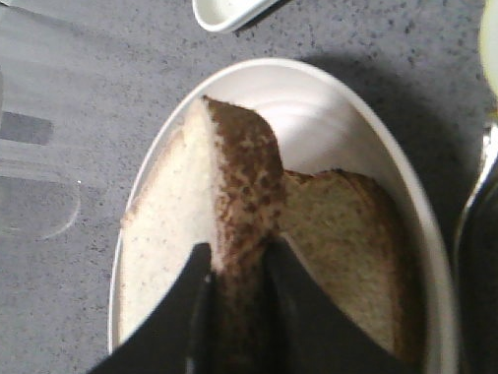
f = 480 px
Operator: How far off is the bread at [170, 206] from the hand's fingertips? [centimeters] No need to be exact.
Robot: About 4 centimeters from the bread at [170, 206].
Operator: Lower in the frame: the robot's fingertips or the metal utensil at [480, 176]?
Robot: In the frame, the robot's fingertips appear lower than the metal utensil at [480, 176].
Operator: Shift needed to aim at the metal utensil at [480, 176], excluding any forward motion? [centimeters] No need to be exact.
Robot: About 7 centimeters to the right and 1 centimeter up.
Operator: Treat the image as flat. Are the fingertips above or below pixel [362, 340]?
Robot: The fingertips appear above pixel [362, 340] in the image.
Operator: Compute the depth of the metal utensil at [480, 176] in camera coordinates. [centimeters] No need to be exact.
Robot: Its depth is about 14 centimeters.
